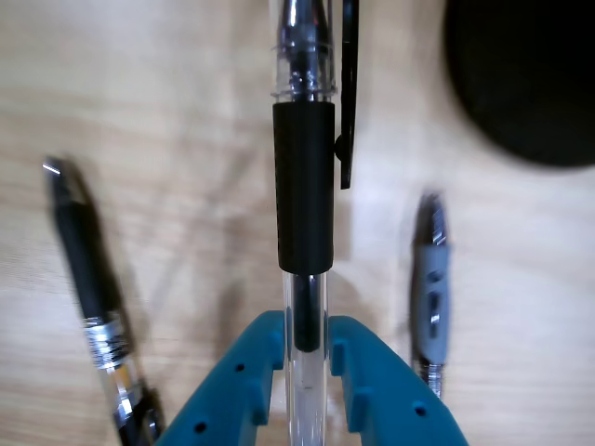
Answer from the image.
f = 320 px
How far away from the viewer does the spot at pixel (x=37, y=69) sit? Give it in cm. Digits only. 14.1
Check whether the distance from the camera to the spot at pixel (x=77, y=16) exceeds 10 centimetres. yes
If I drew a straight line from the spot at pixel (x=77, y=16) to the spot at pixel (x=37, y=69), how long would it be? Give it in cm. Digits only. 2.9
